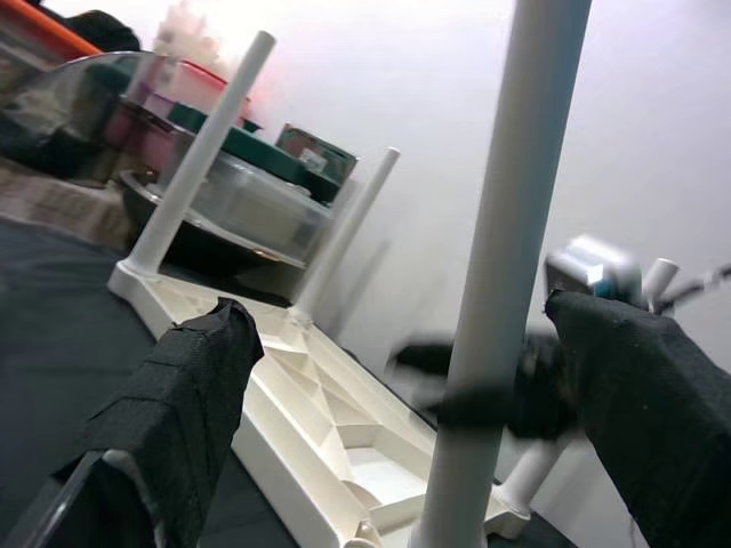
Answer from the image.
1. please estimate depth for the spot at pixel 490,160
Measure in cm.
13.8
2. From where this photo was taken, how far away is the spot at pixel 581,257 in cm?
23.2
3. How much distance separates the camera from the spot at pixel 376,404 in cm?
66.8
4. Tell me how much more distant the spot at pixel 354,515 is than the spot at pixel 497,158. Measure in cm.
25.7
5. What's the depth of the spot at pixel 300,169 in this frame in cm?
97.4
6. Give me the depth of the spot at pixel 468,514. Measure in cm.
14.6
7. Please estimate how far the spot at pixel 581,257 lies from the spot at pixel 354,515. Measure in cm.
29.5
